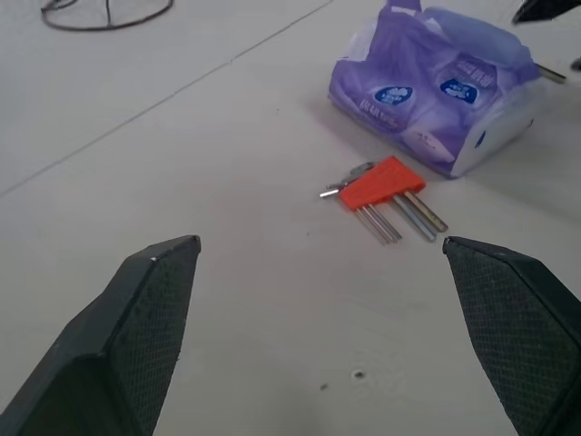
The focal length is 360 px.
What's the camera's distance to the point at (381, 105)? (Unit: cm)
23.4
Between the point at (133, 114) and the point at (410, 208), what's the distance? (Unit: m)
0.217
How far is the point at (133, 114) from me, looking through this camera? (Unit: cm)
27.6
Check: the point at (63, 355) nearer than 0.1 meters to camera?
yes
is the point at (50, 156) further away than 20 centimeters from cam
yes
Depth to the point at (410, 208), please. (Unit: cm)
20.9
